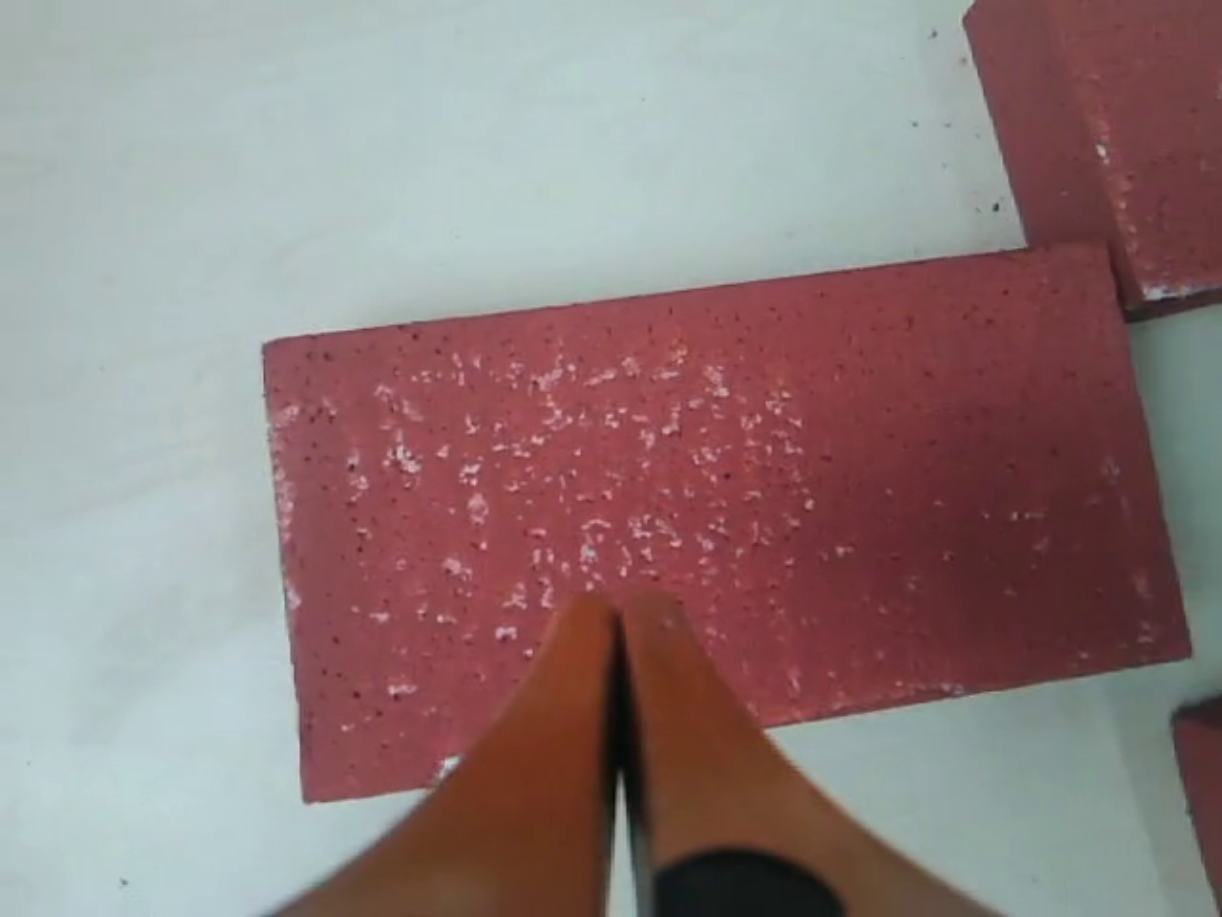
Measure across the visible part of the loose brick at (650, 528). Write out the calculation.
True size ≈ 23.5 cm
Opposite edges: (286, 573), (1152, 468)
Apparent size = sqrt((1152 - 286)^2 + (573 - 468)^2) = 872 px
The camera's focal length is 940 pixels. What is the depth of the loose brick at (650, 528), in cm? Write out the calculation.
Distance = focal length * true size / apparent size = 940 * 23.5 / 872 = 25.3 cm
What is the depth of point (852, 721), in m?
0.297
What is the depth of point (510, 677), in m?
0.241
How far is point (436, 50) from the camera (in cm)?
31.4
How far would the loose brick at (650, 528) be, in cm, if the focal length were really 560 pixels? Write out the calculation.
Distance = focal length * true size / apparent size = 560 * 23.5 / 872 = 15.1 cm
